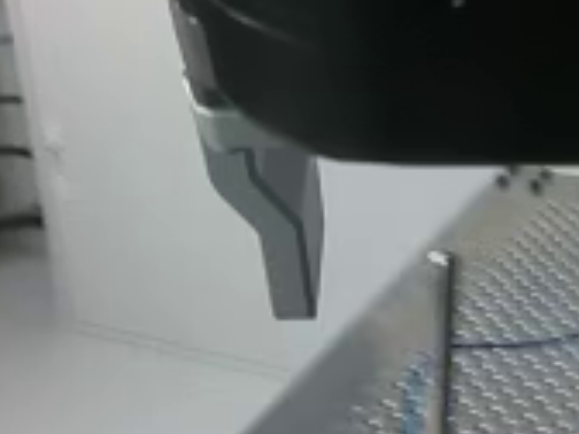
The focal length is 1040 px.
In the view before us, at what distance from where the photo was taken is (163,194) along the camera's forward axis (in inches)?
70.47

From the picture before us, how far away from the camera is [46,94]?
182.5 cm

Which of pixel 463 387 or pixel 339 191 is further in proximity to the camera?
pixel 339 191

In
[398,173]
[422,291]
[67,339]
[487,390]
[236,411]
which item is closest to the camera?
[487,390]

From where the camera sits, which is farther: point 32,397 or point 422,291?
point 32,397

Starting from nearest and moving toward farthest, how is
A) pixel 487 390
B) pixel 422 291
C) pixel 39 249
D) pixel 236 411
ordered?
1. pixel 487 390
2. pixel 422 291
3. pixel 236 411
4. pixel 39 249

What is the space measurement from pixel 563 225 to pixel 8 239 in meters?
1.738

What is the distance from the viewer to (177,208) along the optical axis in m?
1.786

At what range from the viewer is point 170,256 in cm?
184.2

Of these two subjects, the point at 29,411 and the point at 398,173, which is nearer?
the point at 398,173

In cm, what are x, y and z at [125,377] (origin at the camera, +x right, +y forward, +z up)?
(-28.4, 188.6, -28.2)

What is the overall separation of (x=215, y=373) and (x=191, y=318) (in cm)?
10.6

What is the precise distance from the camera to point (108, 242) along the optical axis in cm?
189.7

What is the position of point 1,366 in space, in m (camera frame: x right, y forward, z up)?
(-0.507, 1.946, -0.268)

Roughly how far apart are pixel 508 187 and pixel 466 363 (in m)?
0.279

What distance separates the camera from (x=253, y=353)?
1.843 meters

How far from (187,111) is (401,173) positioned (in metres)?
0.366

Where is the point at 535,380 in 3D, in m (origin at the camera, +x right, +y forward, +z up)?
(0.149, 0.620, -0.099)

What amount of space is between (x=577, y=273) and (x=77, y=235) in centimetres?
132.0

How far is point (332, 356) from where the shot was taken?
0.659 m

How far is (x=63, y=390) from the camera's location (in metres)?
1.862

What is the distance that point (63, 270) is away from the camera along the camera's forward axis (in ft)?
6.487

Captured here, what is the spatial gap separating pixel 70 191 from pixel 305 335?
485mm
